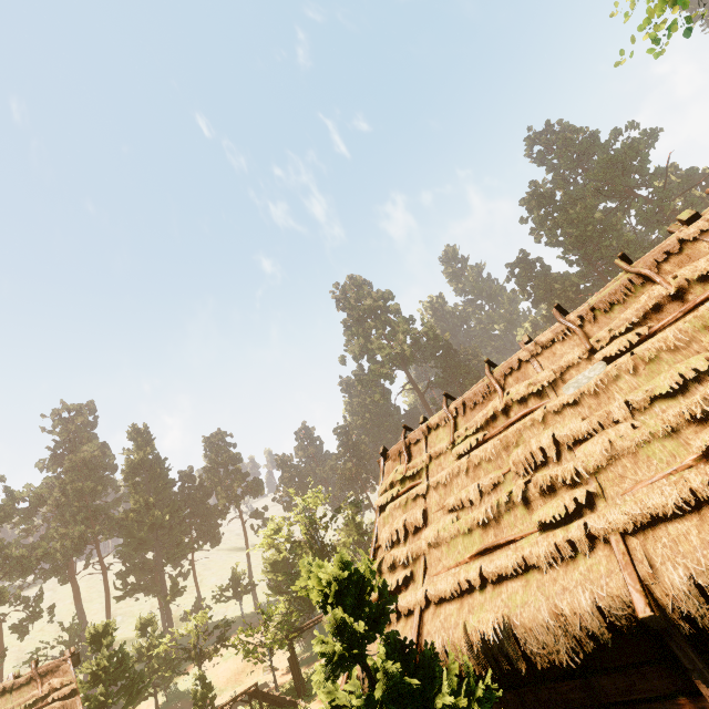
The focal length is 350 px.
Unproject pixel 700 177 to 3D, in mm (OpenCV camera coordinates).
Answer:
(63538, -32430, 65062)

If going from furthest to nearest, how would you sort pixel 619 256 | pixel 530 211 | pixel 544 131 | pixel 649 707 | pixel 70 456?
pixel 544 131 → pixel 530 211 → pixel 70 456 → pixel 619 256 → pixel 649 707

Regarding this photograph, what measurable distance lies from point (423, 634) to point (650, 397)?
5.89 meters

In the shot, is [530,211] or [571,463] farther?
[530,211]

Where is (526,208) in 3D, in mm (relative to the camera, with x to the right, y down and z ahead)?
(31343, -26505, 64500)

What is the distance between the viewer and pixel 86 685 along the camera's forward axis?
909 inches

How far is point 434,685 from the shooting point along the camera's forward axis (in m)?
4.68

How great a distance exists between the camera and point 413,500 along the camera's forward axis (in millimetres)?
9516

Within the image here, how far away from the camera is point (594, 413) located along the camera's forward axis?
6.65 metres

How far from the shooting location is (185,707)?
3359cm

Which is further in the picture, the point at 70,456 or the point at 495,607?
the point at 70,456

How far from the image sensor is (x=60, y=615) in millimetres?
67750

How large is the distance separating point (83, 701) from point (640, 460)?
121ft

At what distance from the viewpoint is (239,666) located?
3866 cm

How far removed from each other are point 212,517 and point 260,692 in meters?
43.0

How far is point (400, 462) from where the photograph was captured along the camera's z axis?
11.5 metres

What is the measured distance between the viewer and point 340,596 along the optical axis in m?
5.23

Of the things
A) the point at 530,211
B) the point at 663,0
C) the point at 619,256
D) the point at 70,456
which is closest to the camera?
the point at 663,0

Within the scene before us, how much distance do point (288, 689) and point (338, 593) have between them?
2824 cm

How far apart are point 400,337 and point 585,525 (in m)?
52.8

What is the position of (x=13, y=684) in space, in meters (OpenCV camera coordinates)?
(-15.65, 15.14, 16.28)

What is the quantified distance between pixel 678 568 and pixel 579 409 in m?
3.12

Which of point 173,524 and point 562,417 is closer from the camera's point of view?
point 562,417
